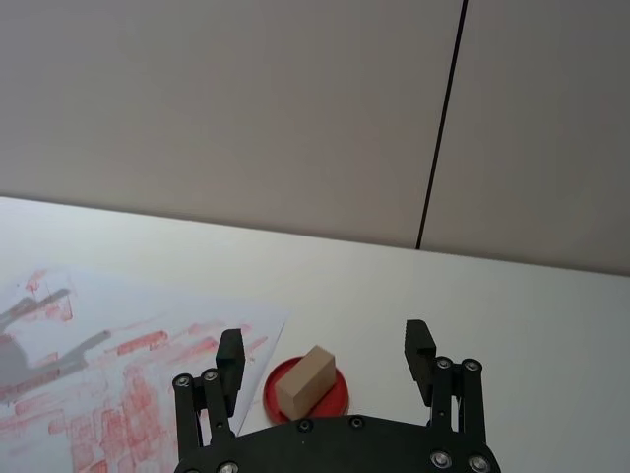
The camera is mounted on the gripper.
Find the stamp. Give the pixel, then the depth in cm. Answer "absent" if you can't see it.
(x=304, y=380), 27 cm
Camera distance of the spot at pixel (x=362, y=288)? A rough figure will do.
Depth: 40 cm.
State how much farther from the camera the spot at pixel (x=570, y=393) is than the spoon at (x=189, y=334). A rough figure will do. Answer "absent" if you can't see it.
absent
